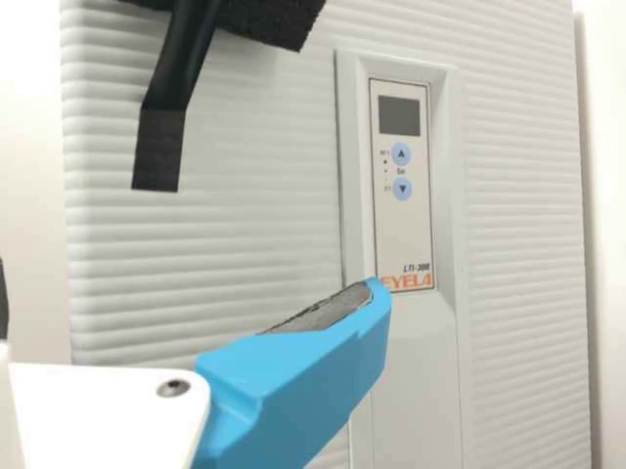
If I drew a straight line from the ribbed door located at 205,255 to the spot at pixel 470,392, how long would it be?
124 millimetres
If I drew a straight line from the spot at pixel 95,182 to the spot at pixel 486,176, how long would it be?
153 millimetres
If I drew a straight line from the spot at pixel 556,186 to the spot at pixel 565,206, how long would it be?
11 millimetres
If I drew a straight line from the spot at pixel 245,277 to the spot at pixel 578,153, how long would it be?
165 millimetres
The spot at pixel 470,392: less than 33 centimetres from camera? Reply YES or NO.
YES
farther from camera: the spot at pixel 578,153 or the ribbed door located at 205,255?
the spot at pixel 578,153
